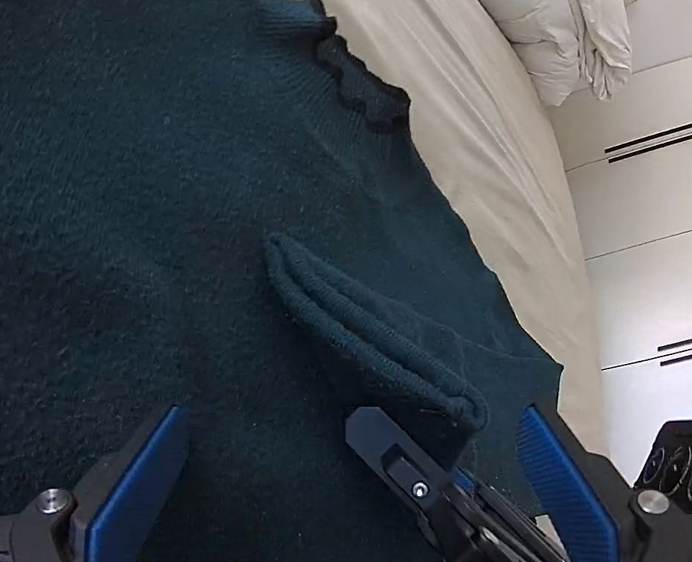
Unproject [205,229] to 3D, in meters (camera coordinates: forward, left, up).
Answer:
(0.152, 0.048, 0.018)

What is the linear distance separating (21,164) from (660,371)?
6.424ft

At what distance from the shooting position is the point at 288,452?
0.516 feet

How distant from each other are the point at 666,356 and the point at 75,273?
6.399 feet

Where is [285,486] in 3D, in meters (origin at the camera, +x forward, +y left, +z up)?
(0.152, 0.022, -0.074)

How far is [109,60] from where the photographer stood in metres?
0.13

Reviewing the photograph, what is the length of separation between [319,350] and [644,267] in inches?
78.21

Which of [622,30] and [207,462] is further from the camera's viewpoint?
[622,30]

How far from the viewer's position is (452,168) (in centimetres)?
40.1

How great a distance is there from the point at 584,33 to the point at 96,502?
1415 millimetres

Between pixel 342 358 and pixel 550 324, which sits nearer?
pixel 342 358

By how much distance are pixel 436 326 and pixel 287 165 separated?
13.7 cm

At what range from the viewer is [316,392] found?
17.8cm

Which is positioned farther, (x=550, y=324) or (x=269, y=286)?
(x=550, y=324)

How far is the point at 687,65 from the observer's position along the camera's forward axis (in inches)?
70.13

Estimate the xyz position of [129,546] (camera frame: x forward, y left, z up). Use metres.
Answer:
(0.072, 0.043, -0.052)

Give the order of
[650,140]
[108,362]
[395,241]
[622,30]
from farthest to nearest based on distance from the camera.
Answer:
[650,140], [622,30], [395,241], [108,362]

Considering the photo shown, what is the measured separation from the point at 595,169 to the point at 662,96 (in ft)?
2.00

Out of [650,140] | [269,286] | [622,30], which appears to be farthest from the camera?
[650,140]

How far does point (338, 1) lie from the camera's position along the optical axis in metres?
0.30

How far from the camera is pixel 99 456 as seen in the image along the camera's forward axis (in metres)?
0.10

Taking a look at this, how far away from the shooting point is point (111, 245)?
11.9cm

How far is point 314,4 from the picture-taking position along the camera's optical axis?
0.24m
